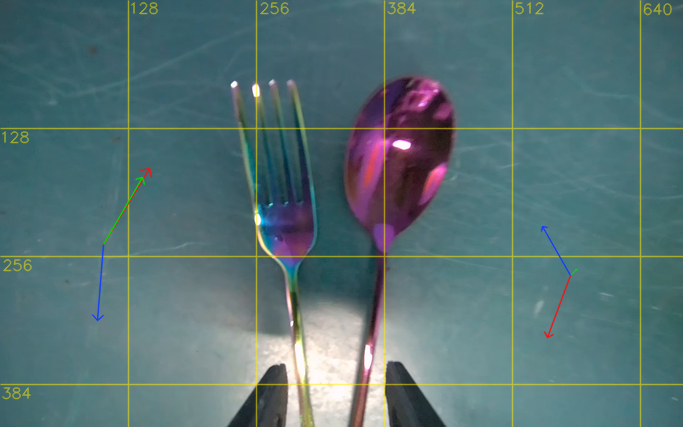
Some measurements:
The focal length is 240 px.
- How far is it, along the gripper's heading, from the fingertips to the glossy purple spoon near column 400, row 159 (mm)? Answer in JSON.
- {"value_mm": 24}
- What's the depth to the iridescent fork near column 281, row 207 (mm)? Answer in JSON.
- {"value_mm": 96}
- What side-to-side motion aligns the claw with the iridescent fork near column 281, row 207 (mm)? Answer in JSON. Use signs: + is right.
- {"right_mm": -23}
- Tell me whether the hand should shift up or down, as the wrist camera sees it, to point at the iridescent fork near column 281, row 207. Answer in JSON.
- {"value": "up"}
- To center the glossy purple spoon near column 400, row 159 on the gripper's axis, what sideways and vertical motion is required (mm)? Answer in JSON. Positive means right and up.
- {"right_mm": 22, "up_mm": 67}
